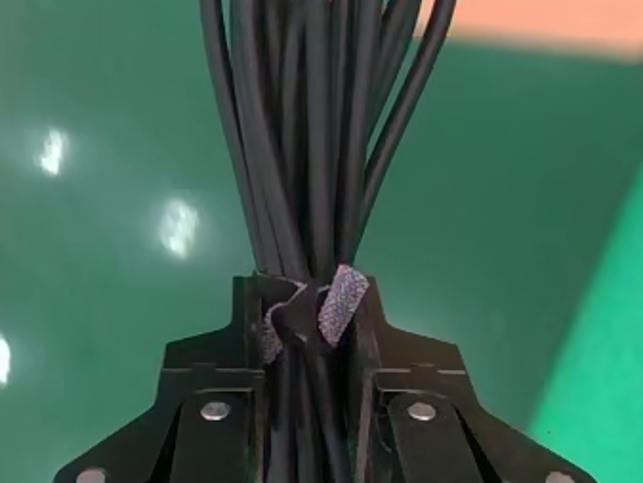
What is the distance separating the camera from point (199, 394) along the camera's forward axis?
12.3 centimetres

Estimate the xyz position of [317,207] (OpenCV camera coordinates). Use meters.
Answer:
(-0.001, -0.006, 0.156)

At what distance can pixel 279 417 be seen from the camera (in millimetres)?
151

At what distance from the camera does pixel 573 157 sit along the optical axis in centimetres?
41.8

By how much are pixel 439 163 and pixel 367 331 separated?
33.3 cm

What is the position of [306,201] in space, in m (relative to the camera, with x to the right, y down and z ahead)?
(-0.003, -0.007, 0.160)

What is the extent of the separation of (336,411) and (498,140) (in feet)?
1.042

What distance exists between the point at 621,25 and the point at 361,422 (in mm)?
322

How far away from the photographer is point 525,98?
1.431 feet

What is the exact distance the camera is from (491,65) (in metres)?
0.451

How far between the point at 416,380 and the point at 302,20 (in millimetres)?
69

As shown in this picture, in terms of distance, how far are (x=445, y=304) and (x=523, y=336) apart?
1.98 inches

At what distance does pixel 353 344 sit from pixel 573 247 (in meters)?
0.293

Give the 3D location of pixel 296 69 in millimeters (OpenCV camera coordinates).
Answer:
(-5, -32, 157)

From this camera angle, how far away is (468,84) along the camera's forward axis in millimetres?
460

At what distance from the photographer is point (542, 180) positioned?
42.7 cm

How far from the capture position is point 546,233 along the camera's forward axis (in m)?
0.424

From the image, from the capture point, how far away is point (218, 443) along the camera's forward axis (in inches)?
4.35
